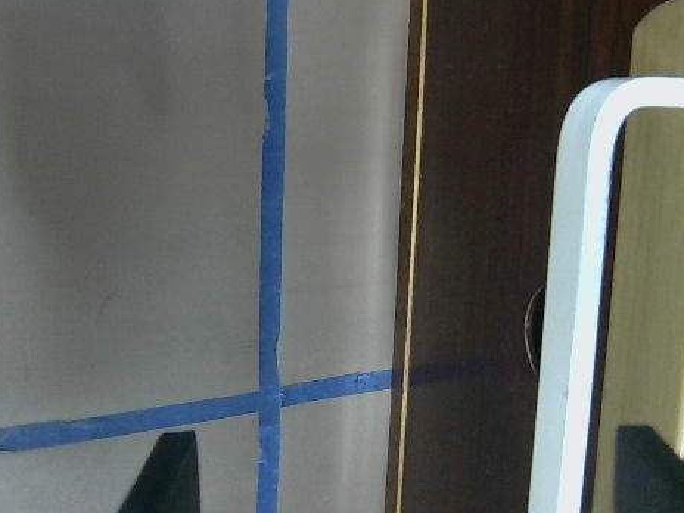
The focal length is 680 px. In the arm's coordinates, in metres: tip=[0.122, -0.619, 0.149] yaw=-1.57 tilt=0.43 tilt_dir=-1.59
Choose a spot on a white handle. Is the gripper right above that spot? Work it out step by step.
White handle: at (605, 103)
Spot straight below the gripper: (231, 293)
Error right in the image ≈ 0.055 m
Error up in the image ≈ 0.078 m
Image right, in the arm's axes = (cos(yaw), sin(yaw)) = (cos(-1.57), sin(-1.57)) = (0.001, -1.000)
Image up, in the arm's axes = (-sin(yaw), cos(yaw)) = (1.000, 0.001)
Move = error right * image right + error up * image up = 0.055 * (0.001, -1.000) + 0.078 * (1.000, 0.001) = (0.078, -0.055) m
New position = tip + move = (0.122, -0.619) + (0.078, -0.055) = (0.200, -0.674) m
Distance to move = sqrt(0.078^2 + (-0.055)^2) = 0.095 m
Lined up (within 0.02 m)? 0.095 >= 0.02, so no
